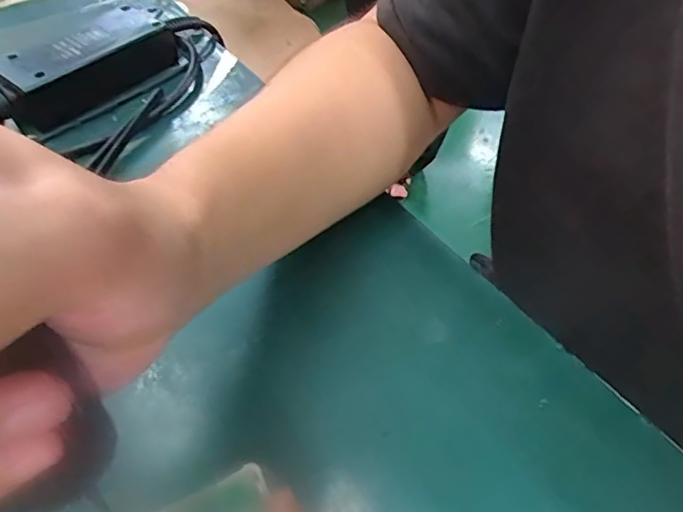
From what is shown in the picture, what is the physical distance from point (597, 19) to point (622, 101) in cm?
4.1

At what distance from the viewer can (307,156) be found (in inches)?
9.45

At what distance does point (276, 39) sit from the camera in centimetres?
105.9

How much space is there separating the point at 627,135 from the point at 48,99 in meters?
0.347

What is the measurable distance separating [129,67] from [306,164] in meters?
0.216

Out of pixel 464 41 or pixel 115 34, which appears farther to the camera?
pixel 115 34

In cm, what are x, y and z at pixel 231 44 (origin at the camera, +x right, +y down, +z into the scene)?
(-20.9, -40.1, 101.9)

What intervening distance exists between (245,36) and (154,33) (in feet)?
2.257

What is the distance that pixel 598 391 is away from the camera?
240 mm

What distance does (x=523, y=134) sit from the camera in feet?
0.927

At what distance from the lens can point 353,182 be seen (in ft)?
0.902

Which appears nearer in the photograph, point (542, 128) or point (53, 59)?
point (542, 128)

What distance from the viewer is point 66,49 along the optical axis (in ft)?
1.203

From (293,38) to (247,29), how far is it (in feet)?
0.334

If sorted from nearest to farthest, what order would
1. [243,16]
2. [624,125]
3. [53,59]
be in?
[624,125] < [53,59] < [243,16]

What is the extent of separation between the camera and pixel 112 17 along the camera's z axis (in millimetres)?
390

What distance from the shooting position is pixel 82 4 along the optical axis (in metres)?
0.485

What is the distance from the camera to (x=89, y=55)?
36.8 centimetres

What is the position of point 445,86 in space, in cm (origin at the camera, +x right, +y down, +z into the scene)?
(6.0, -9.7, 30.3)

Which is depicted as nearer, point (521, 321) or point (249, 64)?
point (521, 321)

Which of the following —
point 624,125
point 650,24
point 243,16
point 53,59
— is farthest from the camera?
point 243,16

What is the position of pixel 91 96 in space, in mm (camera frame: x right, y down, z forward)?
(-169, -109, 367)

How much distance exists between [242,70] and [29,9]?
222 millimetres
